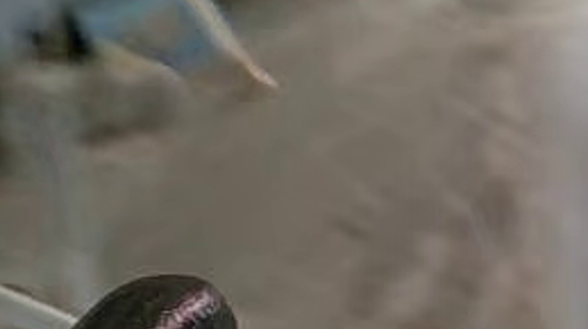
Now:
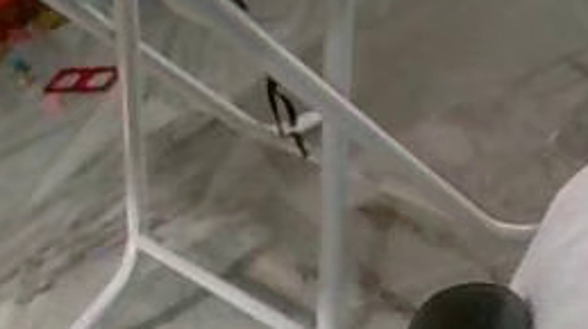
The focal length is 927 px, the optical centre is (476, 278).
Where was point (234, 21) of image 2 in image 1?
out of view
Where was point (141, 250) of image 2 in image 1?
out of view
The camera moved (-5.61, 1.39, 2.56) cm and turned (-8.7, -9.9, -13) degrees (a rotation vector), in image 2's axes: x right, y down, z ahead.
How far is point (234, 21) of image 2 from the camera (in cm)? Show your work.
In image 1: out of view, so can't triangulate
Depth by eye: about 66.1 cm
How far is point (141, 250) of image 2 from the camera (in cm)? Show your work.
In image 1: out of view, so can't triangulate
Depth by eye: about 108.3 cm
